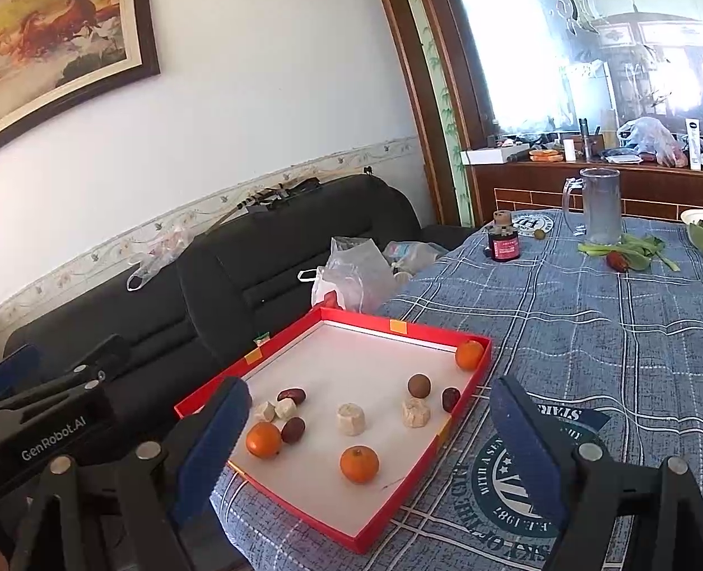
The spot at [302, 342] — depth in cm? No need to be exact.
About 48 cm from the camera.
Measure the spot at [383, 225] to the spot at [357, 368], straight line. (in cm) No need to be exact.
I get 112 cm.
Tell me the distance from the viewpoint to the spot at [357, 368]. (in cm) No need to be exact.
Around 40 cm.
